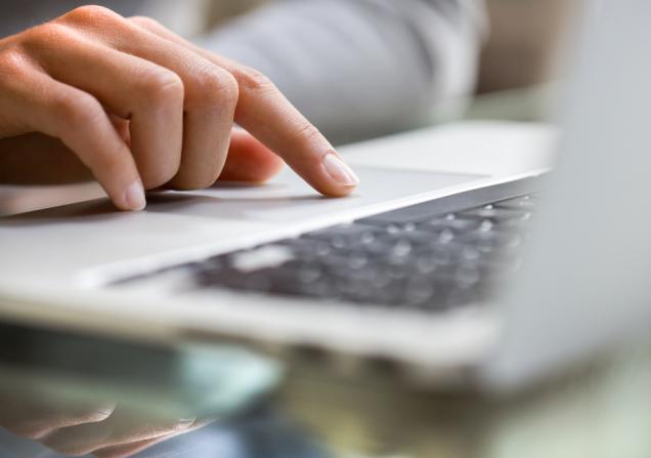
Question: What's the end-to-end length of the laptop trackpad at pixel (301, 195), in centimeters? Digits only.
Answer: 10.0

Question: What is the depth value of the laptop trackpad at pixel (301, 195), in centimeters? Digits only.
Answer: 41.4

